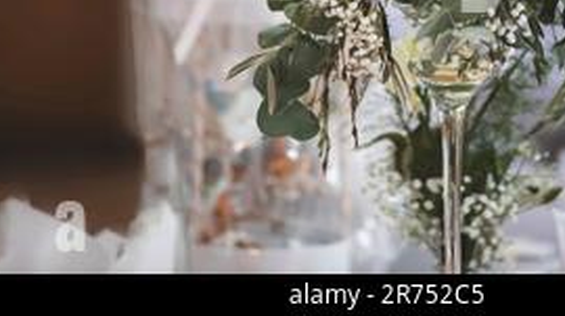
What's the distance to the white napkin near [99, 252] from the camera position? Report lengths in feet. 6.3
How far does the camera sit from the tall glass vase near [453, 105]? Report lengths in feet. 5.6
